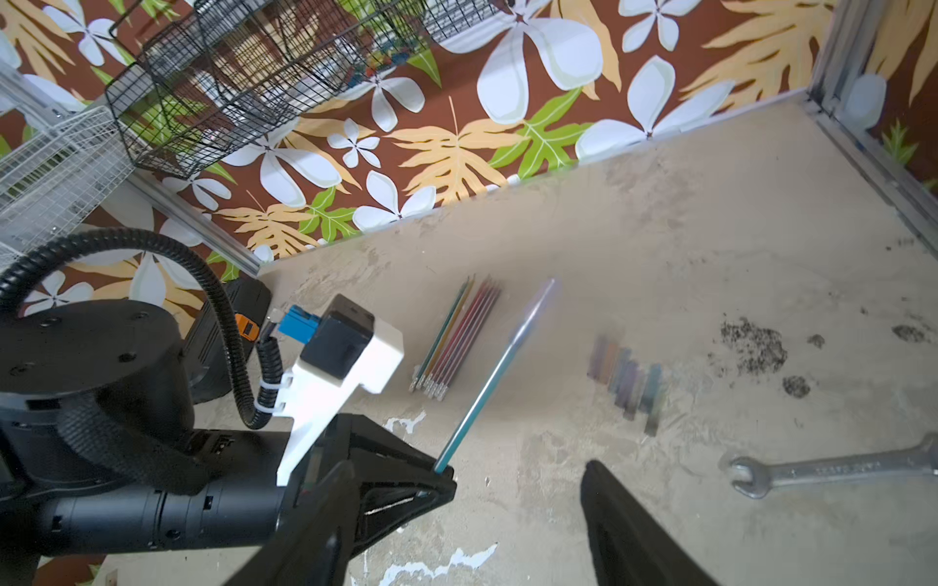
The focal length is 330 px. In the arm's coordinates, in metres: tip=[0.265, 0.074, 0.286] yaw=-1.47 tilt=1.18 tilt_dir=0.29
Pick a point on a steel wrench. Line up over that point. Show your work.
Steel wrench: pixel (832, 468)
Going straight down, the gripper lands at: (596, 544)
Gap right in the picture ≈ 0.188 m
Gap up in the picture ≈ 0.042 m
Picture right, in the arm's axes = (cos(yaw), sin(yaw)) = (cos(-1.47), sin(-1.47)) = (0.101, -0.995)
Picture up, in the arm's axes = (-sin(yaw), cos(yaw)) = (0.995, 0.101)
Move = gap right * picture right + gap up * picture up = 0.188 * (0.101, -0.995) + 0.042 * (0.995, 0.101) = (0.061, -0.183) m
Target = tip + move = (0.265, 0.074) + (0.061, -0.183) = (0.326, -0.109) m
Distance to move = sqrt(0.061^2 + (-0.183)^2) = 0.193 m
Lined up to begin with (within 0.02 m)? 0.193 >= 0.02, so no
